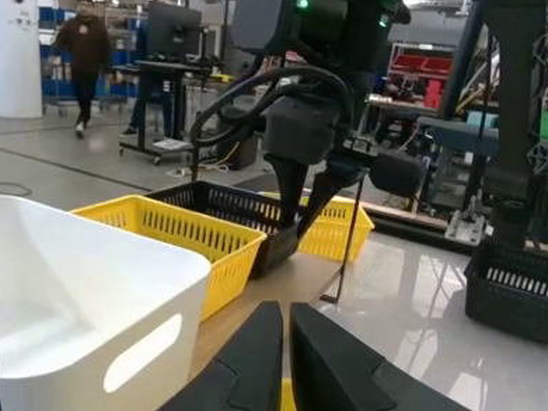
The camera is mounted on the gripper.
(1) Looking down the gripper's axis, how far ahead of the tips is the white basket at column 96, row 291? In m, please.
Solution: 0.209 metres from the fingertips.
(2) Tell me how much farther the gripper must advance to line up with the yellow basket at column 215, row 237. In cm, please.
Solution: 34.7 centimetres from the fingertips.
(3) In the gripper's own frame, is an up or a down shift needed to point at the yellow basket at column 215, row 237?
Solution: Go down.
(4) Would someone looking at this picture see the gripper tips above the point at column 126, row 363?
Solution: Yes.
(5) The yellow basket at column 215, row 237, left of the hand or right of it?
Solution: left
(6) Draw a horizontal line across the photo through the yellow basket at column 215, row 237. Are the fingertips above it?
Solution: No.
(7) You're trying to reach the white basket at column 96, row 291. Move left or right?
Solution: For the white basket at column 96, row 291, it's left.
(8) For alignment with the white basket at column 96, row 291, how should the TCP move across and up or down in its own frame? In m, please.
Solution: It's 0.122 metres left and 0.095 metres down.
